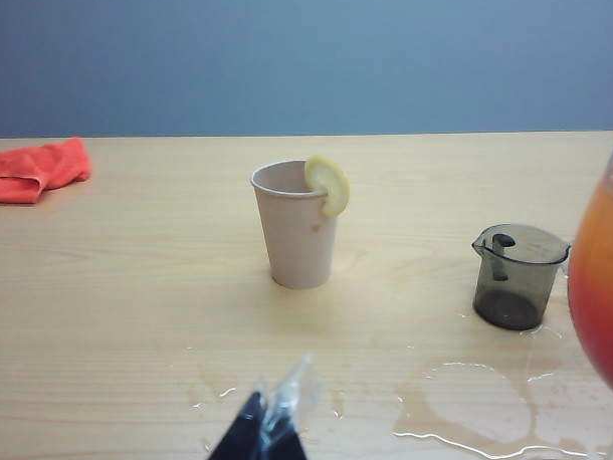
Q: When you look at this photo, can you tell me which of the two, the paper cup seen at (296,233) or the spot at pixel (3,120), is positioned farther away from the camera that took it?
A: The spot at pixel (3,120)
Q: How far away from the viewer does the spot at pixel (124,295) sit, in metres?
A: 0.386 metres
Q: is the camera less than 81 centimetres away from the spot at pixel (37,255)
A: Yes
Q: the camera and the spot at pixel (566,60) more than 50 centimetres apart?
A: Yes
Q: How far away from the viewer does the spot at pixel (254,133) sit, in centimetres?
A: 77.8 centimetres
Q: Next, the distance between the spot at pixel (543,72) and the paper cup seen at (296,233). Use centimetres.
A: 58.6 centimetres
